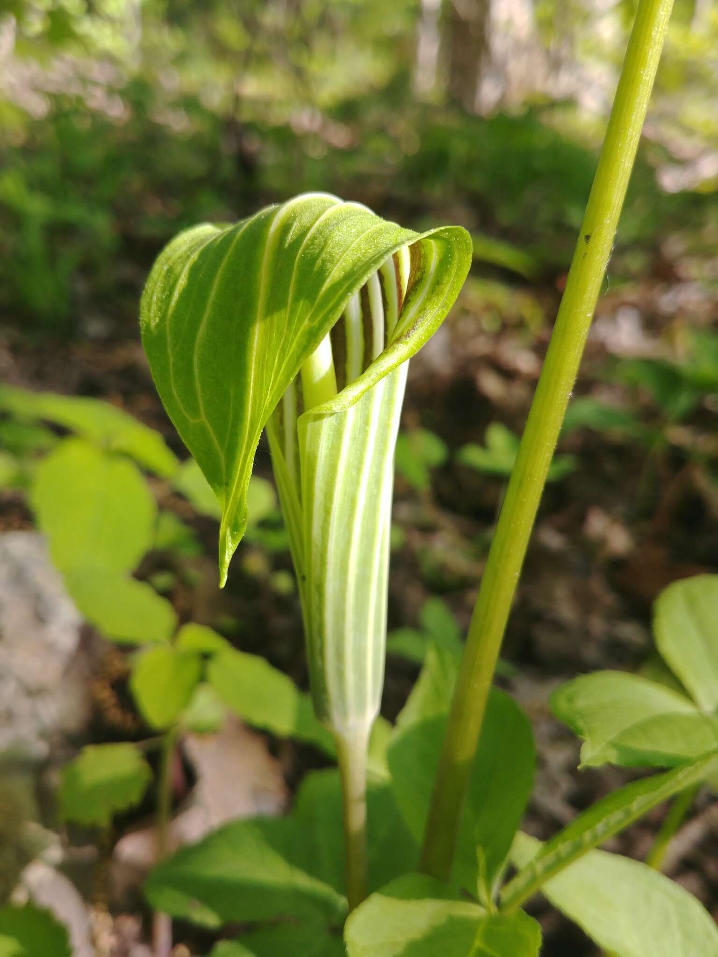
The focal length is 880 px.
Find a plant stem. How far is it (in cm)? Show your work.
Location: (353, 810)
Edges: (351, 734), (357, 906)
Apparent size = √((357 − 351)² + (906 − 734)²) = 172 px
Physical size ≈ 3.6 cm
Distance = focal length × physical size / apparent size = 880 × 3.6 / 172 = 18.4 cm
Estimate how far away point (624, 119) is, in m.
0.127
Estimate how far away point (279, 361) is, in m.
0.119
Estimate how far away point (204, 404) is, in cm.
12.5
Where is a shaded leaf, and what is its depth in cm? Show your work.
Location: (283, 860)
Edges: (149, 899), (404, 826)
Apparent size = √((404 − 149)² + (899 − 826)²) = 265 px
Physical size ≈ 6.2 cm
Distance = focal length × physical size / apparent size = 880 × 6.2 / 265 = 20.6 cm
